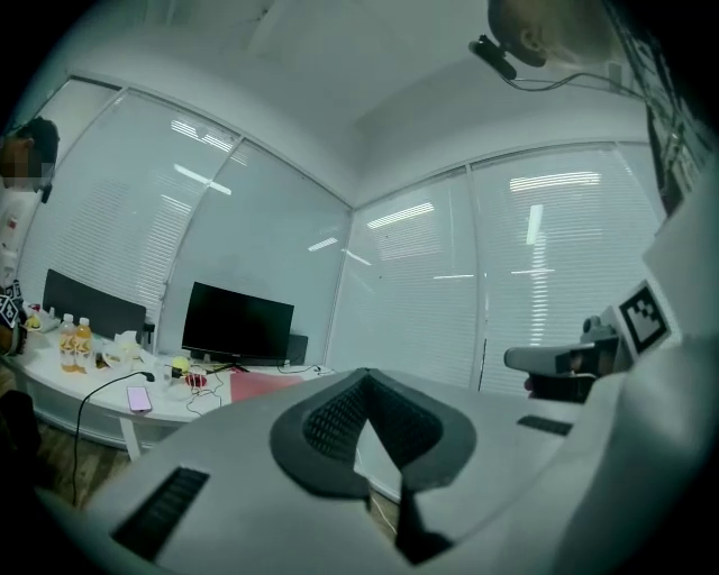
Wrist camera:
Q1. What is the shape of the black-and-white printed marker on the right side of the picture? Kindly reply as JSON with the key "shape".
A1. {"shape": "square"}

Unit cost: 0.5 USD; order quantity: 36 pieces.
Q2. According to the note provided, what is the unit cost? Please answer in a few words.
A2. 0.5 USD

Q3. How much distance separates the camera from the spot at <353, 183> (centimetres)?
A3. 183.4

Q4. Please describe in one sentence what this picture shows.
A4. The picture is a wide-angle view of an office with glass walls and blinds, in which a cluttered white desk stands behind a grey device with dark gripper jaws, and parts of two people appear at the edges.

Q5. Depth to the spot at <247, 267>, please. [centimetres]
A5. 105.2

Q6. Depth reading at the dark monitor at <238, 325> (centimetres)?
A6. 85.3

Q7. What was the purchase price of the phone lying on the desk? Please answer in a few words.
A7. The photo cannot show that.

